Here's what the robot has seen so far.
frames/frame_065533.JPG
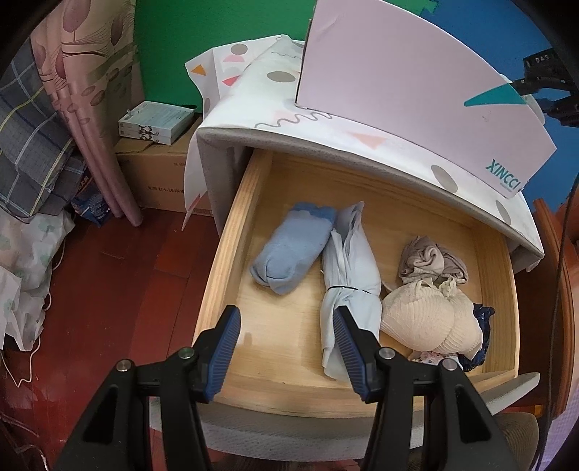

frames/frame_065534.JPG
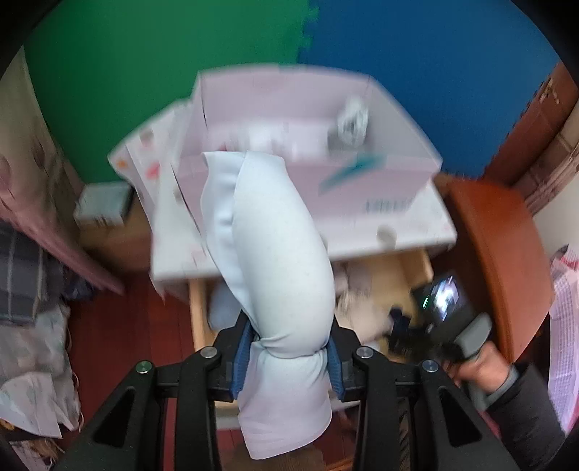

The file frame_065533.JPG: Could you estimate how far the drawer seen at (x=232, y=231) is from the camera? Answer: Looks like 177 millimeters.
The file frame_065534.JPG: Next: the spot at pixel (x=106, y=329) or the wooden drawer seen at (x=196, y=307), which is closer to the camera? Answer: Looks like the wooden drawer seen at (x=196, y=307).
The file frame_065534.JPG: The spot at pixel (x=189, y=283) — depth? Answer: 321 millimeters or so.
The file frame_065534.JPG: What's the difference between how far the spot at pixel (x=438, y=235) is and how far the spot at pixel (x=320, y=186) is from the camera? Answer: Estimated 87 millimeters.
